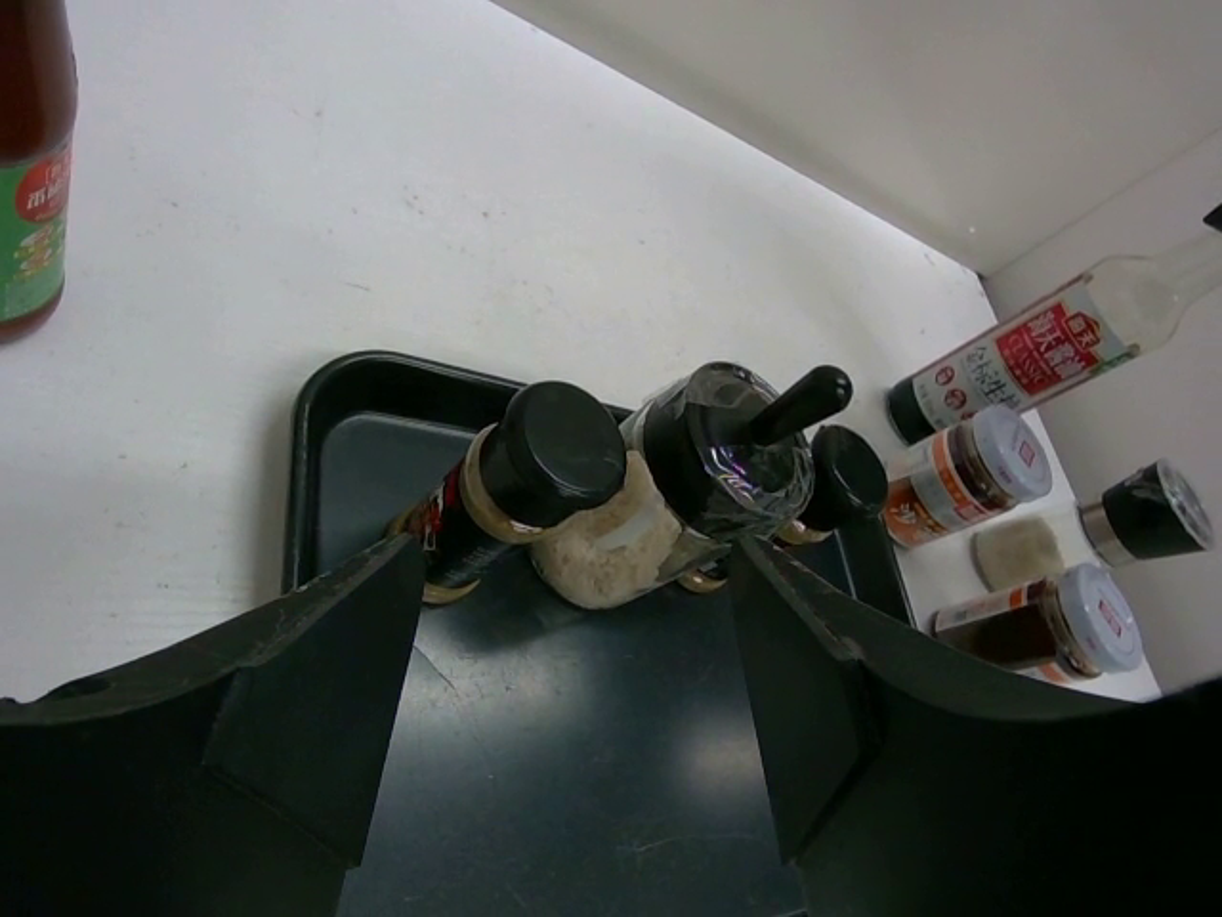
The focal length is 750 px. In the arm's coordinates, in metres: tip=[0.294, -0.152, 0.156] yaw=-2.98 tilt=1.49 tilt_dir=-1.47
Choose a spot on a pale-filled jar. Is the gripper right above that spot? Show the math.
Pale-filled jar: at (608, 545)
Going straight down, the gripper lands at: (337, 714)
Offset right in the image ≈ 0.075 m
Offset up in the image ≈ 0.064 m
Image right, in the arm's axes = (cos(yaw), sin(yaw)) = (cos(-2.98), sin(-2.98)) = (-0.987, -0.161)
Image up, in the arm's axes = (-sin(yaw), cos(yaw)) = (0.161, -0.987)
Move = offset right * image right + offset up * image up = 0.075 * (-0.987, -0.161) + 0.064 * (0.161, -0.987) = (-0.064, -0.075) m
Goal = tip + move = (0.294, -0.152) + (-0.064, -0.075) = (0.230, -0.227) m
Length of the move = sqrt((-0.064)^2 + (-0.075)^2) = 0.099 m
Lined up (within 0.02 m)? 0.099 >= 0.02, so no
